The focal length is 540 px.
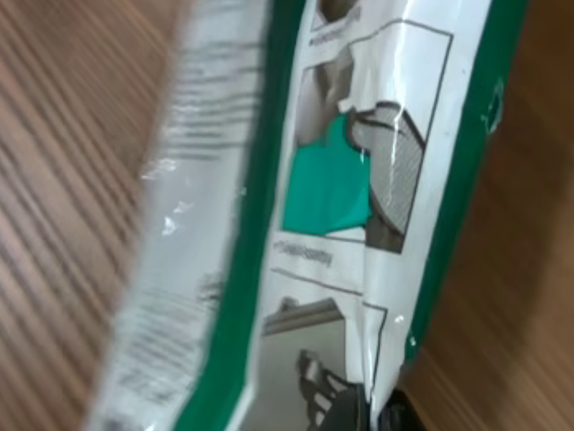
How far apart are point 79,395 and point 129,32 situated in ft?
0.417

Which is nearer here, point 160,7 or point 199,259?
point 199,259

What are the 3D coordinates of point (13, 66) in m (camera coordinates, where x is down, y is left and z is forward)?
(-0.054, 0.097, 0.210)

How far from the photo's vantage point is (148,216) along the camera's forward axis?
192 mm

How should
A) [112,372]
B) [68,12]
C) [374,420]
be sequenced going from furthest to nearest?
[68,12] > [112,372] > [374,420]

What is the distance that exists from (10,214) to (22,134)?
2.9 cm

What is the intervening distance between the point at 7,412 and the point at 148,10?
5.78 inches

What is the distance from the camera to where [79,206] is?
19.9 cm

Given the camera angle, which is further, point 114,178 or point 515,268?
point 114,178

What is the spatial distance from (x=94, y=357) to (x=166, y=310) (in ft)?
0.113

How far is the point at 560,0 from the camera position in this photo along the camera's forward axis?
170 mm

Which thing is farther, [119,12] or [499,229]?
[119,12]

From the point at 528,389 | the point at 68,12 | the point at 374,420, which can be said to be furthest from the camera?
the point at 68,12

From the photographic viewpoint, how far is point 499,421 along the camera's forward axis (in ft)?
0.522

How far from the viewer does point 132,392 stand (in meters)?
0.178

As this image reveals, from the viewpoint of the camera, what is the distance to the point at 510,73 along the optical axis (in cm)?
17.1

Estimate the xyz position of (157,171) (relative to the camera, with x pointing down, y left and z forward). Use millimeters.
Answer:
(-15, 43, 194)

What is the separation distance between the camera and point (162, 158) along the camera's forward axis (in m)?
0.193

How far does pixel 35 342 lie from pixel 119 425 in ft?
0.141

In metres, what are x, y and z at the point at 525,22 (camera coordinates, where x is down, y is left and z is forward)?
(-0.066, -0.081, 0.172)

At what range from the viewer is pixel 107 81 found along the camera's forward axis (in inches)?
7.94

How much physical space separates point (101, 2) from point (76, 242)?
8.7cm

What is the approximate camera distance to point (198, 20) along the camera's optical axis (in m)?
0.195
